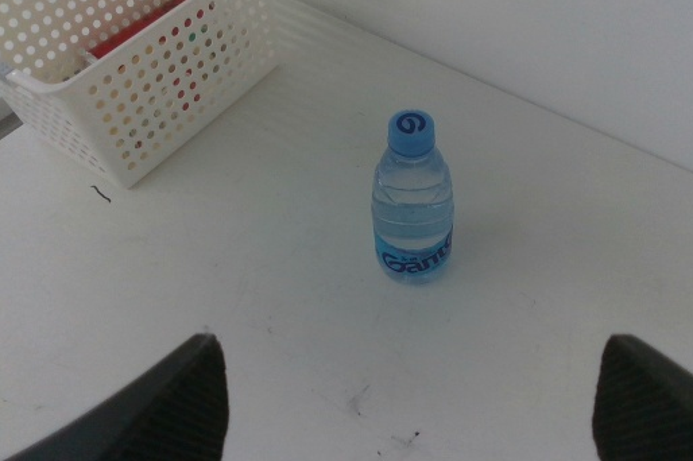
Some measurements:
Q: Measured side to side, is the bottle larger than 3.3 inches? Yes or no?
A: No
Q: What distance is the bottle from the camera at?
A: 17.0 inches
